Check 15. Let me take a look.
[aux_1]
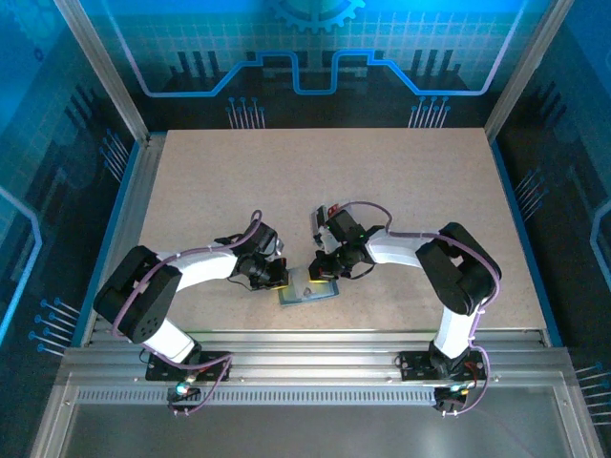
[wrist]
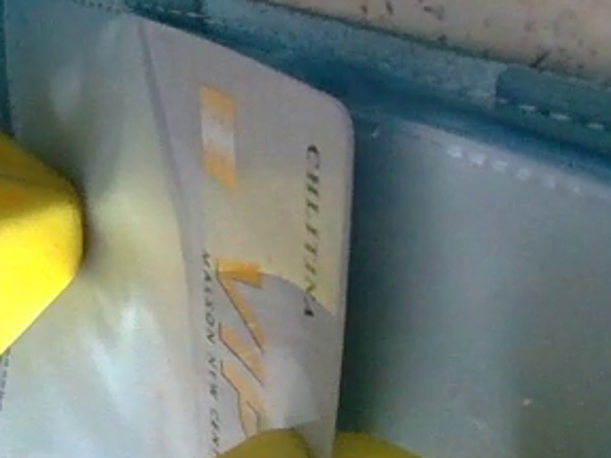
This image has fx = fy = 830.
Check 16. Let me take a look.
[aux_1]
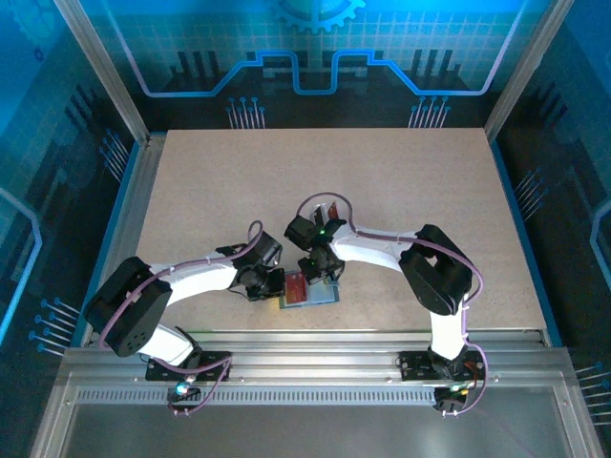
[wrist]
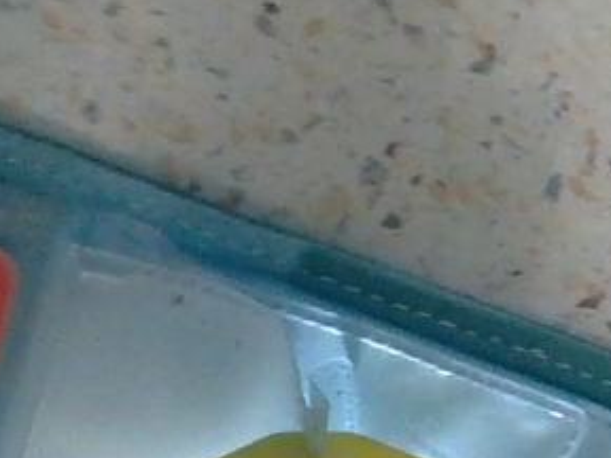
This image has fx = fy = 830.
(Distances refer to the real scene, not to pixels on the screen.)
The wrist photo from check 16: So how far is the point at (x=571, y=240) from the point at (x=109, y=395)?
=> 2.3 inches
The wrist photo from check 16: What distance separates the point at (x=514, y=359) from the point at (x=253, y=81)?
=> 1.8 inches
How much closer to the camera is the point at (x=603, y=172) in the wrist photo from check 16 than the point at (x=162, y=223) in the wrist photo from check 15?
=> 0.8 inches
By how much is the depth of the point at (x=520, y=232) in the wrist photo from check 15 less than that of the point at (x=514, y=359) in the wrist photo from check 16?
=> 0.9 inches
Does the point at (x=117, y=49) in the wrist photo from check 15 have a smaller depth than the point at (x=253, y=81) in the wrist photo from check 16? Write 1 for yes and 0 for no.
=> 0
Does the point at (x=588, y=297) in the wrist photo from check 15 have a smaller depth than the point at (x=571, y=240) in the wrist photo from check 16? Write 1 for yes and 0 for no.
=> 1
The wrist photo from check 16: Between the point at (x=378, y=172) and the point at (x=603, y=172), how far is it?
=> 1.0 inches
